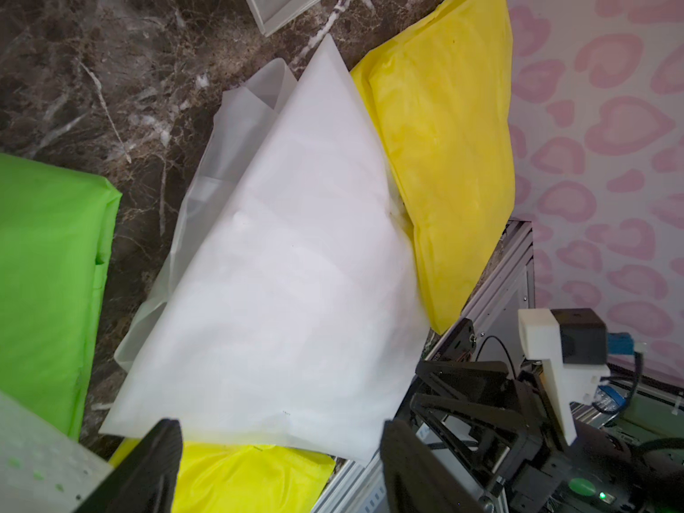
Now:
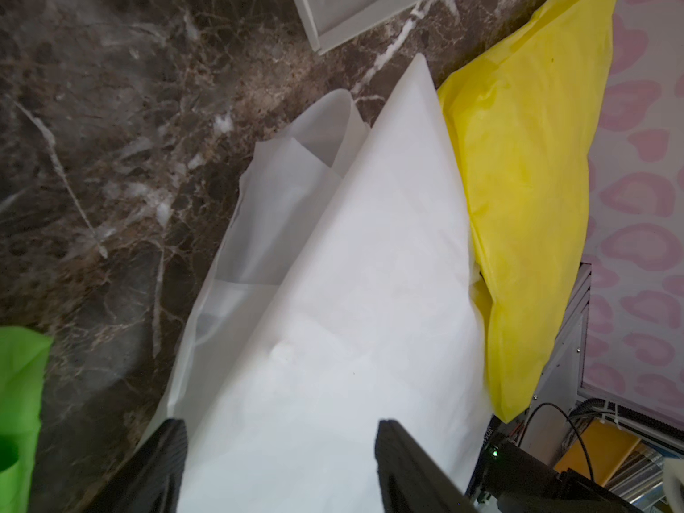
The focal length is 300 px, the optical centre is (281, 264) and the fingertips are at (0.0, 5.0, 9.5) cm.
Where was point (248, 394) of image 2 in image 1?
[220, 243]
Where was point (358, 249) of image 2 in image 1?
[291, 161]
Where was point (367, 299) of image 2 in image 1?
[299, 197]
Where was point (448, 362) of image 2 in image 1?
[372, 263]
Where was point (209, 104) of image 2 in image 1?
[192, 67]
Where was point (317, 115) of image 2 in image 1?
[263, 76]
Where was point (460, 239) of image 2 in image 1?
[374, 167]
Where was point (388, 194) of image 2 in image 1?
[312, 126]
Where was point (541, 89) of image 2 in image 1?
[444, 63]
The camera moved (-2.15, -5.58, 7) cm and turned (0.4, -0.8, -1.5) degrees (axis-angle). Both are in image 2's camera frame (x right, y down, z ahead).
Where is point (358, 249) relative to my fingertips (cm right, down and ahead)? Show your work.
Same point in image 1: (291, 161)
Lens distortion: small, but non-square pixels can throw off triangulation
Estimated depth ≈ 13.3 cm
Right of the camera = (x − centre x) × depth / focal length = (358 − 281) × 13.3 / 300 = 3.4 cm
Down from the camera = (y − centre y) × depth / focal length = (249 − 264) × 13.3 / 300 = -0.7 cm
Offset = (right, down, depth) − fingertips = (3.4, -0.7, 13.3) − (0.0, 5.0, 9.5) = (3.4, -5.7, 3.8) cm
Between the fingers? no
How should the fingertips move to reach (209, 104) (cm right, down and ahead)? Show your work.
Same point in image 1: (192, 67)
Lens distortion: small, but non-square pixels can throw off triangulation
Estimated depth ≈ 11.9 cm
Right of the camera ≈ -2.9 cm
Down from the camera ≈ -6.0 cm
Offset = (right, down, depth) − fingertips = (-2.9, -6.0, 11.9) − (0.0, 5.0, 9.5) = (-2.9, -11.0, 2.4) cm
Between the fingers? no
